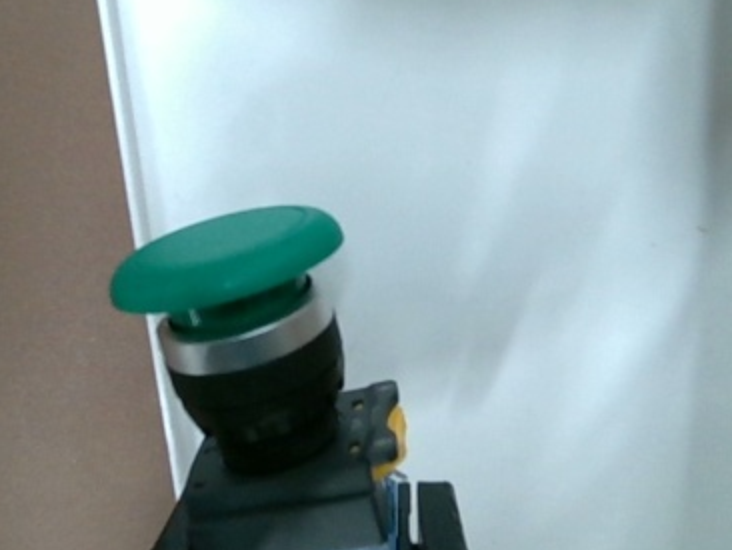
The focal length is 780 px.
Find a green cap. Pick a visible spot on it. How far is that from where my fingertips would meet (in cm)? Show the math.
Where the fingertips would meet: at (317, 523), depth ≈ 16.4 cm
Green cap: at (225, 277), depth ≈ 12.7 cm
Forward = object depth - fingertip depth = 12.7 - 16.4 = -3.7 cm
Right of the fingertips ≈ -1.3 cm
Down from the fingertips ≈ -5.4 cm
Straight-line distance = √(forward² + right² + down²) = √((-3.7)² + (-1.3)² + (-5.4)²) = 6.7 cm
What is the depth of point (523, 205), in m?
0.24
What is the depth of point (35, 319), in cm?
26.5
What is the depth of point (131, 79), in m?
0.23
